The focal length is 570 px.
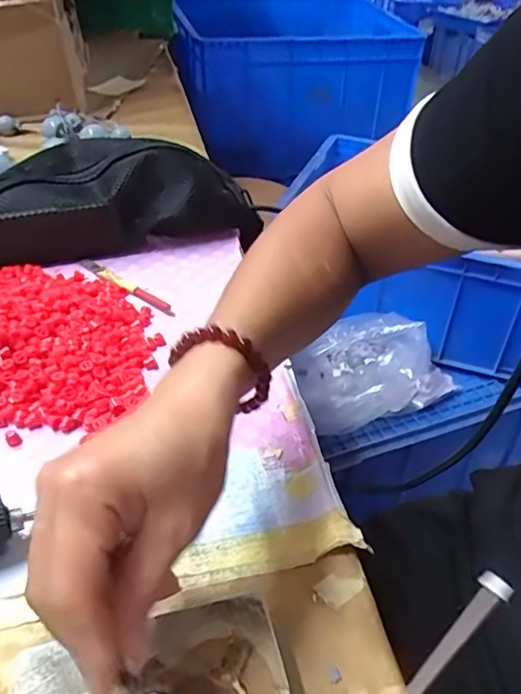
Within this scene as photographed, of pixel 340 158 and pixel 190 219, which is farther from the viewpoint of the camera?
pixel 340 158

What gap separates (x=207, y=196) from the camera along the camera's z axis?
0.567 m

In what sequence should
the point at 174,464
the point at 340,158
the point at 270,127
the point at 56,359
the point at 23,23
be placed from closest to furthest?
the point at 174,464
the point at 56,359
the point at 23,23
the point at 340,158
the point at 270,127

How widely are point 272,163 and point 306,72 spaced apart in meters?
0.269

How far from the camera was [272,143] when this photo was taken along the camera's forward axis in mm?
1506

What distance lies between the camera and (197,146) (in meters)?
0.820

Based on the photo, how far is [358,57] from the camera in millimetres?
1592

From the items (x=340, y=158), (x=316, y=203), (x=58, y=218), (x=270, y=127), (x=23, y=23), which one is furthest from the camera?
(x=270, y=127)

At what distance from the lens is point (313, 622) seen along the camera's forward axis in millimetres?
294

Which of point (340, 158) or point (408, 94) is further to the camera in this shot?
point (408, 94)

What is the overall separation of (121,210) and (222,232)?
10.2 cm

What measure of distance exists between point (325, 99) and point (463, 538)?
1.430 meters

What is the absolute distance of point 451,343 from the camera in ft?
3.306

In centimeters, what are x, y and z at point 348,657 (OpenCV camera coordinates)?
(4.5, 15.7, 28.2)

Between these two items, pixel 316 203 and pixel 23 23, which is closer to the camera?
pixel 316 203

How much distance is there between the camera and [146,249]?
0.582 m

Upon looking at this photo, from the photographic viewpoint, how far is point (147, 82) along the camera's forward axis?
100.2 cm

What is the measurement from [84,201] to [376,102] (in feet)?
4.207

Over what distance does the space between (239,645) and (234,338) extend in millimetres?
143

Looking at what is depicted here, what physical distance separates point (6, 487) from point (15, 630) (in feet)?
0.353

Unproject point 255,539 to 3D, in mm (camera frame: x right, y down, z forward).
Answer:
(-3, 113, 330)

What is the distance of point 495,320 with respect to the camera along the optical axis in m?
0.998

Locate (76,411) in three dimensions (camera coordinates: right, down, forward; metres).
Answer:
(-0.127, 0.045, 0.397)
